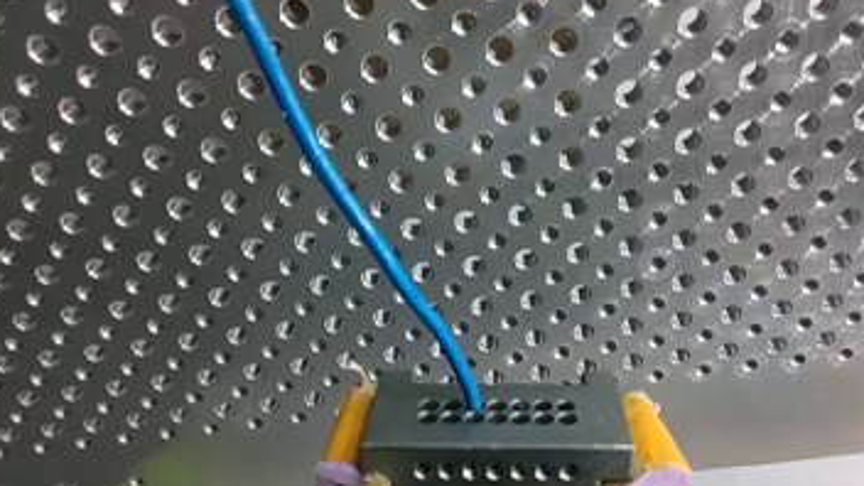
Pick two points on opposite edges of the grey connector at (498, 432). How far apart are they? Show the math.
Real size ≈ 3.9 cm
Edge pixels: (364, 431), (629, 434)
Apparent size = sqrt((629 - 364)^2 + (434 - 431)^2) = 265 px
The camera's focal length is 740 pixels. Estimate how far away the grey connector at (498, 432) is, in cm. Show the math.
Distance = focal length * real size / apparent size = 740 * 3.9 / 265 = 10.9 cm
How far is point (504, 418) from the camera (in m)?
0.111
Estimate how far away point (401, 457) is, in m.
0.107
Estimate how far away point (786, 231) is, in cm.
27.8
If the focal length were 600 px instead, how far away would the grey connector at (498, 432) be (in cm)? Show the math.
Distance = focal length * real size / apparent size = 600 * 3.9 / 265 = 8.8 cm
